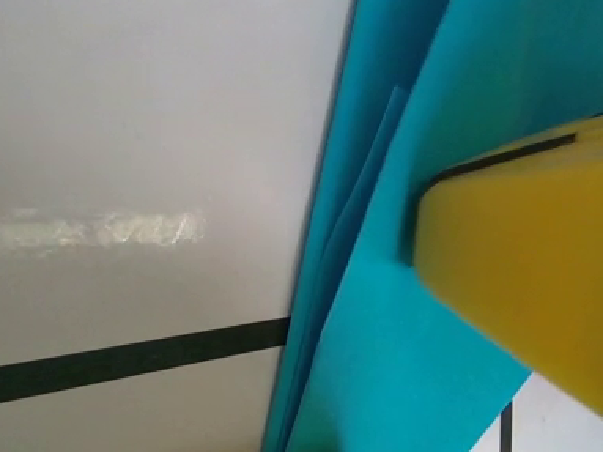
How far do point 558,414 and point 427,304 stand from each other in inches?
2.16

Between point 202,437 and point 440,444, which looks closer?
point 202,437

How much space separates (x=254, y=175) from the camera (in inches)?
3.35

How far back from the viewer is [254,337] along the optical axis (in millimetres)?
86

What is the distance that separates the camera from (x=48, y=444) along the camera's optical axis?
7.0 cm

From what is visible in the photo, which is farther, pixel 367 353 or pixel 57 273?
pixel 367 353

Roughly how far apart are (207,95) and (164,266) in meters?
0.022

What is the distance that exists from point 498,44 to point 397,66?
0.026m

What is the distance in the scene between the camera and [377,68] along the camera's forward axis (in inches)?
3.77

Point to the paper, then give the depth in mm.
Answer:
[462, 122], 107 mm

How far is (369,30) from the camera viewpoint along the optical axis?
95mm

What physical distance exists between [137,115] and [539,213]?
0.049 m

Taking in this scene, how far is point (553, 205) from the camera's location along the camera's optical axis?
0.238ft

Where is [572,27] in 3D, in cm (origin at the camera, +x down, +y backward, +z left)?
(-4.1, -12.8, -5.6)

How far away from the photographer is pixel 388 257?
0.096 m

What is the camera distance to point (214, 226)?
8.2 centimetres

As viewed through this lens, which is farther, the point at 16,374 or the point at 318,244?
the point at 318,244

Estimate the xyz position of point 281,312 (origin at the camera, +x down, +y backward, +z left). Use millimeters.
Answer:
(12, -88, 3)
